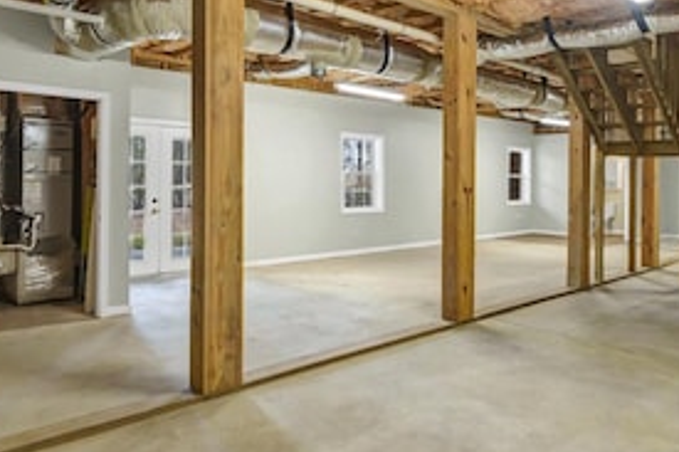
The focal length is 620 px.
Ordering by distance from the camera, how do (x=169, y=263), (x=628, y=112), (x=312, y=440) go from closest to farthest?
(x=312, y=440) < (x=628, y=112) < (x=169, y=263)

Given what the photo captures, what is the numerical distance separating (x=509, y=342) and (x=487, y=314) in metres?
0.74

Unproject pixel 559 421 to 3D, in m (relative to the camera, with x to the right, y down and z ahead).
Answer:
(1.08, 0.92, 3.02)

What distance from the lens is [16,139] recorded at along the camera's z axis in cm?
603

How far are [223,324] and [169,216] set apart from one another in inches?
170

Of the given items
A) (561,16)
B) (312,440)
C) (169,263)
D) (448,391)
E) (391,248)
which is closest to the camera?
(312,440)

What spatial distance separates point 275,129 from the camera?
324 inches

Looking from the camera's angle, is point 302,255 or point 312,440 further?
point 302,255

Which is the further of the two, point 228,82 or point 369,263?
point 369,263

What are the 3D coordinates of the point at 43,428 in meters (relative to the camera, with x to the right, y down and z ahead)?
(-1.31, 0.89, 3.07)

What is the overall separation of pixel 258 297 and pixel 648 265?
476 centimetres

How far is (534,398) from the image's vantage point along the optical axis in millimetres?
3313

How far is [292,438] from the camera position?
2.92 metres

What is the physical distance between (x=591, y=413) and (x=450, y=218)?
2.00 m

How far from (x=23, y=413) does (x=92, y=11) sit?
2.63m

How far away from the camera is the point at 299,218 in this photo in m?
8.63

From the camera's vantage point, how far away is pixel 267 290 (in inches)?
257

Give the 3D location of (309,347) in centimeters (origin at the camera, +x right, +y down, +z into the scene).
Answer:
(-17, 79, 437)

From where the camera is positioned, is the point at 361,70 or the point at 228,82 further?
the point at 361,70

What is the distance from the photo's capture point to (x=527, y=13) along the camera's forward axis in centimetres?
499

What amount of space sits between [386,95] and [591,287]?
4079mm

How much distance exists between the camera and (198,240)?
11.0ft

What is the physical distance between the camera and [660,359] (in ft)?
12.9
